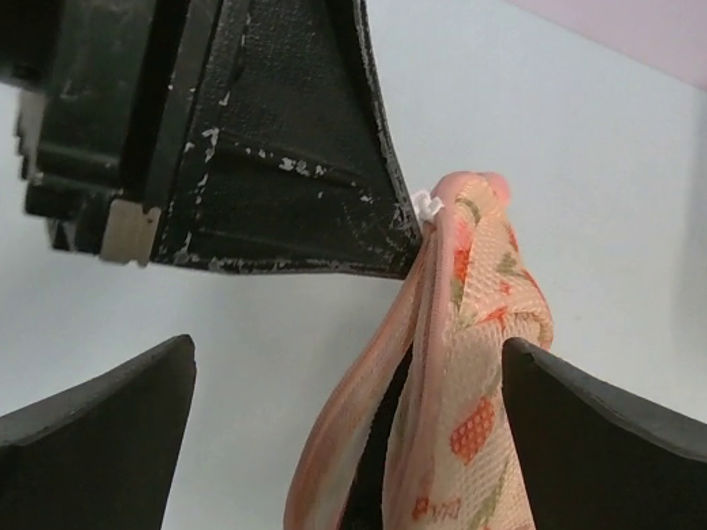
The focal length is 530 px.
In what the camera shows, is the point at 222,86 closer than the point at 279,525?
Yes

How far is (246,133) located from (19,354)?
12.59 inches

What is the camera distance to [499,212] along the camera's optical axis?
0.191m

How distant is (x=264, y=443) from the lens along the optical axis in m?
0.357

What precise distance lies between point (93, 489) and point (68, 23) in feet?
0.248

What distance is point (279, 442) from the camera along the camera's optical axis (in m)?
0.360

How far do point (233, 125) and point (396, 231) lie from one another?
0.059 metres

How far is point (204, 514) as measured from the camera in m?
0.330

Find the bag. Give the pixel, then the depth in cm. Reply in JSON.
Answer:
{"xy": [468, 424], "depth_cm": 15.8}

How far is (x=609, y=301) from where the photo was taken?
474 millimetres

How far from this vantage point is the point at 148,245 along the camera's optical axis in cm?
10.0

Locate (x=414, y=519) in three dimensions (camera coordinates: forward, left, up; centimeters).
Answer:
(16.3, -1.8, -7.9)

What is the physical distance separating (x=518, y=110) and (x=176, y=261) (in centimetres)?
51.8

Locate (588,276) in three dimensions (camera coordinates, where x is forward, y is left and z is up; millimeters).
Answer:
(480, -208, -10)

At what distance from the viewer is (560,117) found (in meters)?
0.567

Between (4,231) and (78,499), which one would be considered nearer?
(78,499)

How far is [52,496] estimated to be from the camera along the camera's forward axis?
8.0 cm

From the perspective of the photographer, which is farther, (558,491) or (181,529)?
(181,529)
